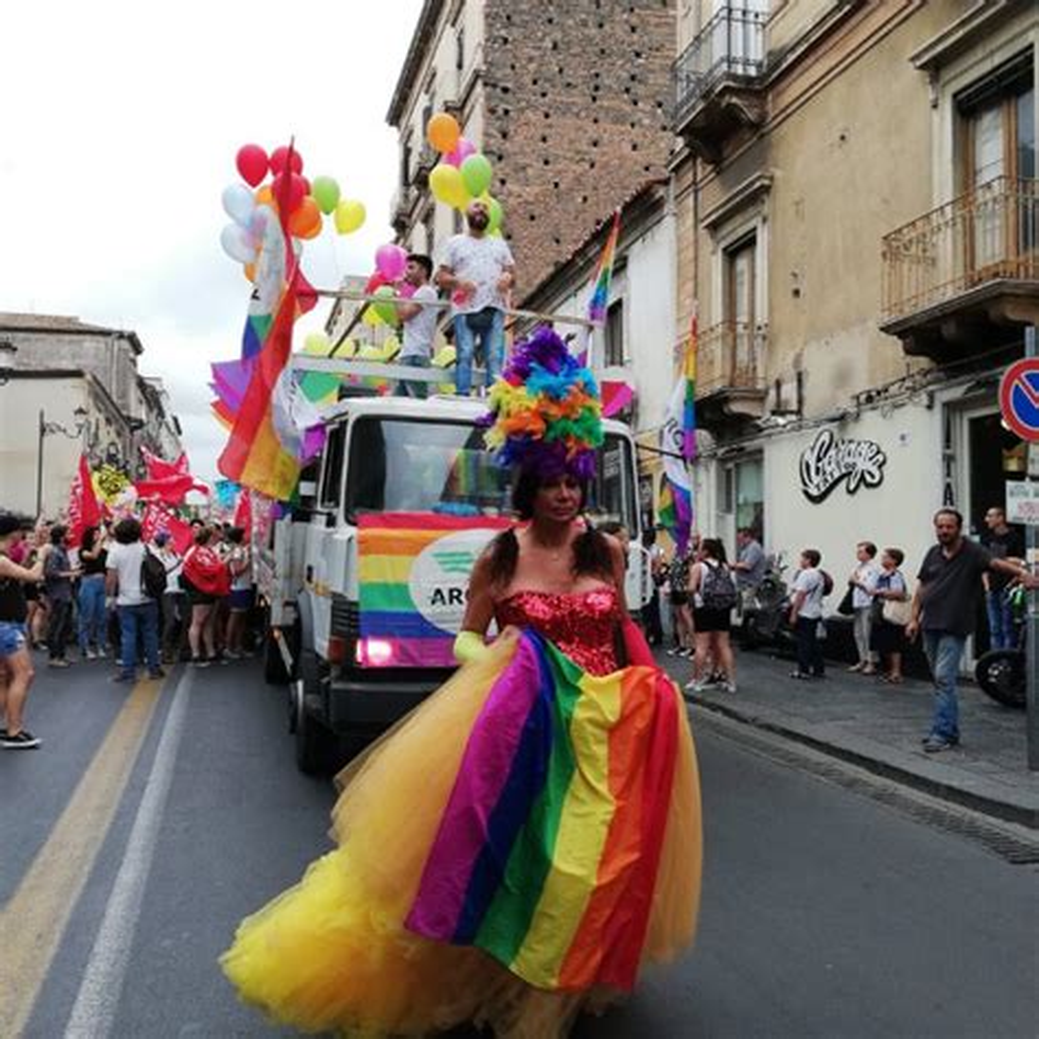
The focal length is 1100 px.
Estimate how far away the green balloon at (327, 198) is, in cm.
1108.6
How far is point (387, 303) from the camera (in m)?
10.395
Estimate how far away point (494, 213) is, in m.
10.430
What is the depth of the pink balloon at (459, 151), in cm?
1134.4
